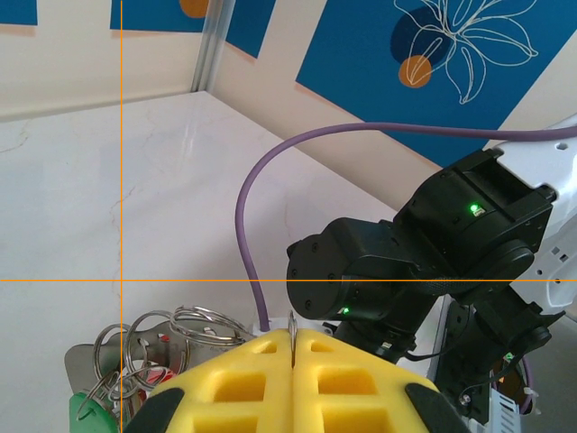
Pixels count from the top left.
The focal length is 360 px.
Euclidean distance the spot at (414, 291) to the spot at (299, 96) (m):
0.670
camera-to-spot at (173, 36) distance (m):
0.771
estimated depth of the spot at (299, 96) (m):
0.822
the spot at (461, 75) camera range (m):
0.654
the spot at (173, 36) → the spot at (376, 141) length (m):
0.500
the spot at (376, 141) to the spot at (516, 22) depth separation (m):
0.186
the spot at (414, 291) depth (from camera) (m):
0.240
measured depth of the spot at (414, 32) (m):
0.665
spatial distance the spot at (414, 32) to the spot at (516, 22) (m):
0.164
